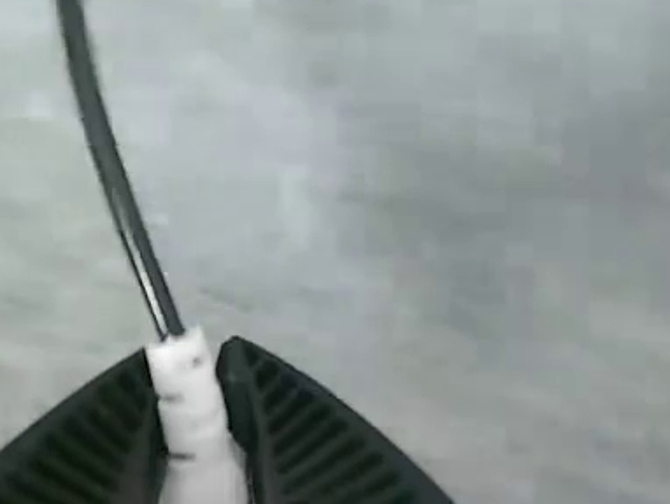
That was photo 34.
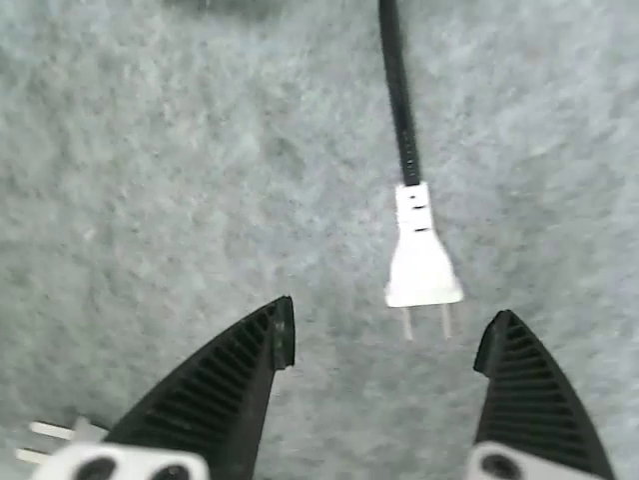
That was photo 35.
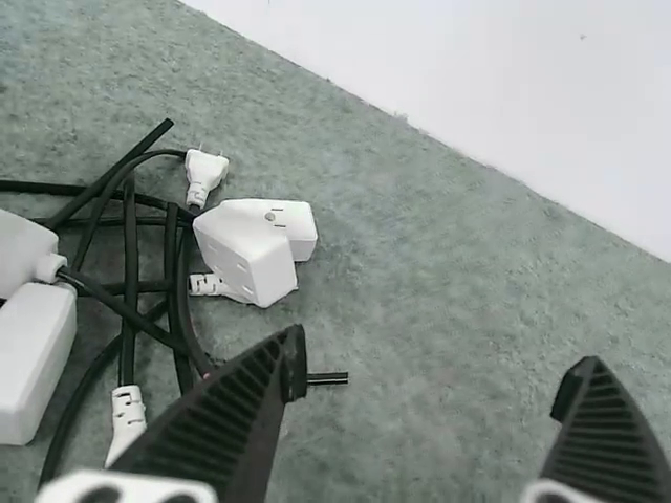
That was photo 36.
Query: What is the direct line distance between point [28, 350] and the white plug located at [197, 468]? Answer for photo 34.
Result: 0.075 m
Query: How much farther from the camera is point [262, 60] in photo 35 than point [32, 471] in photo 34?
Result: 0.032 m
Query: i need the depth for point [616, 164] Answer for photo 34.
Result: 0.154 m
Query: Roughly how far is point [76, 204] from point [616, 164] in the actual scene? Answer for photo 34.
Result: 0.105 m
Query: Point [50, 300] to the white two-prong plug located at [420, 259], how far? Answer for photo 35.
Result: 0.134 m
